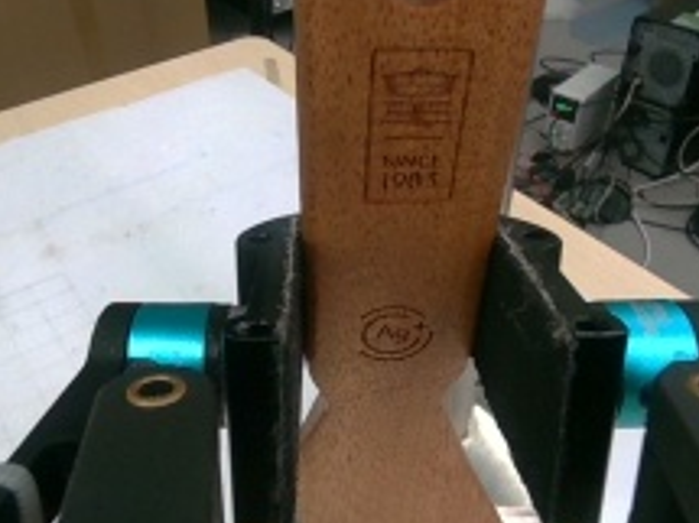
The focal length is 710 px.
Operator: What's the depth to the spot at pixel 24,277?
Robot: Maybe 479 mm.
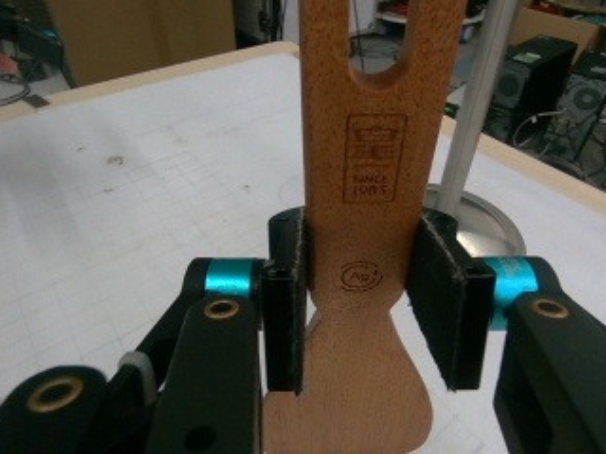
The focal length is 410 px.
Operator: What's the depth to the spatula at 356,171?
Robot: Maybe 84 mm.
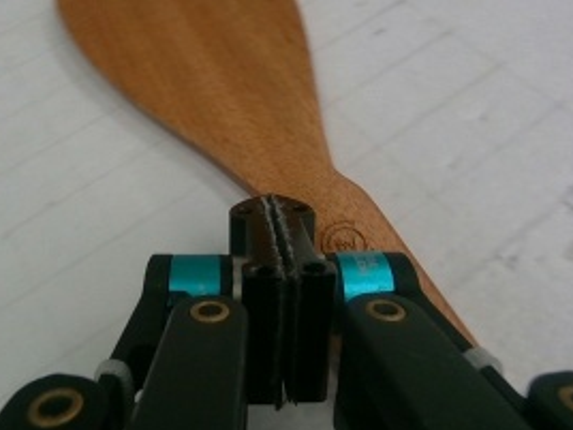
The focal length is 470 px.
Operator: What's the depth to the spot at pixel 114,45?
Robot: Maybe 144 mm.
